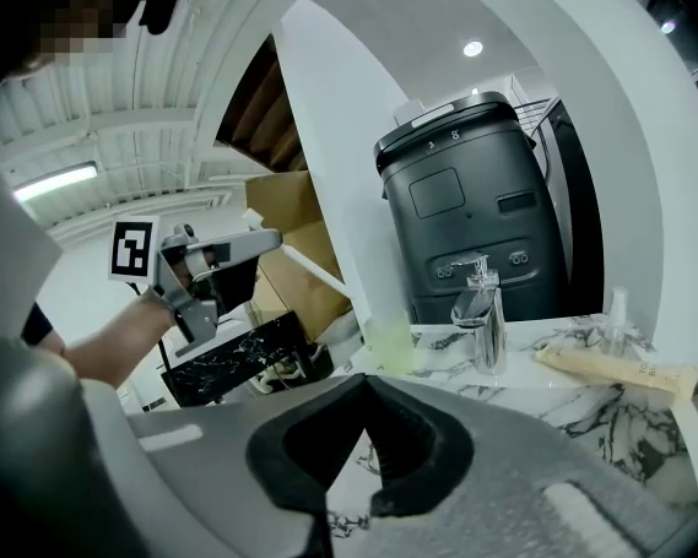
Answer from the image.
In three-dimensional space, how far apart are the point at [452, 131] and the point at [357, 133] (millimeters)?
625
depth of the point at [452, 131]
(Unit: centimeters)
41.3
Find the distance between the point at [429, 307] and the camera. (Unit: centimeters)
60.7
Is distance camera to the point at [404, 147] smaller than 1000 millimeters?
Yes
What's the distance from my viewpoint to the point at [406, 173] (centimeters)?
53.7
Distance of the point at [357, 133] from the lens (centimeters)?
86.1
